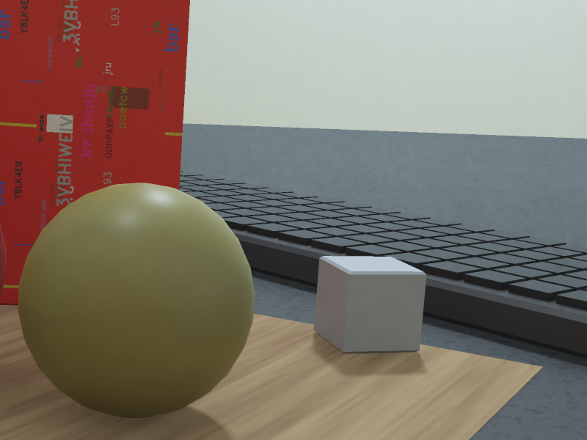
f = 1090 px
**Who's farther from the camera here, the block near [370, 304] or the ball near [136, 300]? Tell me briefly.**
My answer is the block.

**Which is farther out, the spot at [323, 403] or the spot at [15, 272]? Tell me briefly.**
The spot at [15, 272] sits farther back.

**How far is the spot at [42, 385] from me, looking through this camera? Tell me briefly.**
0.284 meters from the camera.

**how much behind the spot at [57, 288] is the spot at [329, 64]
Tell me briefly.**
Depth difference is 3.091 meters.

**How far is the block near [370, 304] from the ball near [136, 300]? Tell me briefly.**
roughly 0.115 meters

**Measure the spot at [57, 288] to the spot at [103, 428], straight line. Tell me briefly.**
Close to 0.038 meters.

